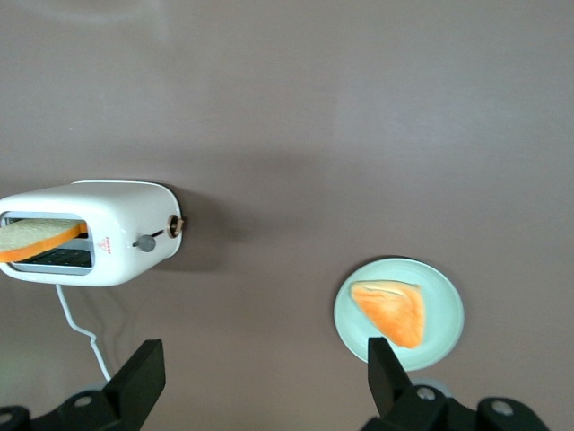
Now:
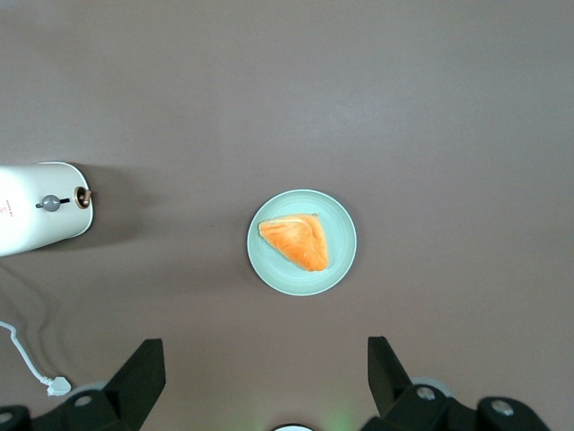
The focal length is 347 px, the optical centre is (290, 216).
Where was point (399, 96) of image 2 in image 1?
[554, 169]
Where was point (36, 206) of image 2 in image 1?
[132, 245]
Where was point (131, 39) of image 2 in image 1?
[248, 63]
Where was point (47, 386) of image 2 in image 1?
hidden
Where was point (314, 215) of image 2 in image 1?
[416, 286]
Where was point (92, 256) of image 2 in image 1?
[174, 279]
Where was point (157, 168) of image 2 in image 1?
[252, 204]
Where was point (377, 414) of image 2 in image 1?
on the gripper
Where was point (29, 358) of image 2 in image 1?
[103, 362]
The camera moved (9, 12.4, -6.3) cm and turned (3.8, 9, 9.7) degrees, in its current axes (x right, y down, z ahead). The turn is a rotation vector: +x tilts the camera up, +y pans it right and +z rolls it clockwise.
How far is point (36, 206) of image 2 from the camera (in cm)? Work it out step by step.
Match in image 1: (132, 245)
Lens distortion: small
Without the rotation = (132, 245) rotated by (-3.8, -9, -9.7) degrees = (69, 306)
Shift in y = 306 - 206 = 100 px
Pixels from centre = 306 - 216 = 90 px
Depth = (focal length * move down - pixels from centre * move ahead) / shift = (347 * 12.4 - 90 * (-6.3)) / 100 = (4302.8 - (-567)) / 100 = 4869.8 / 100 = 48.7 cm
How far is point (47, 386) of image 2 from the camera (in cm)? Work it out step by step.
Match in image 1: hidden, so can't triangulate
Depth by eye ~ 68.3 cm
